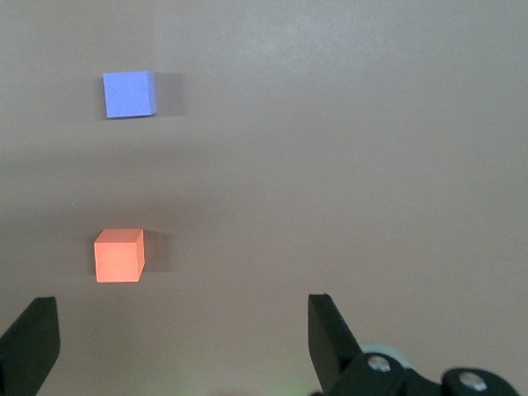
what depth is the small sky-blue matte foam cube located at (129, 90) at
No need to be exact.
23 inches.
Side of the small sky-blue matte foam cube located at (129, 90) with respect to the end effector: left or right?
Left.
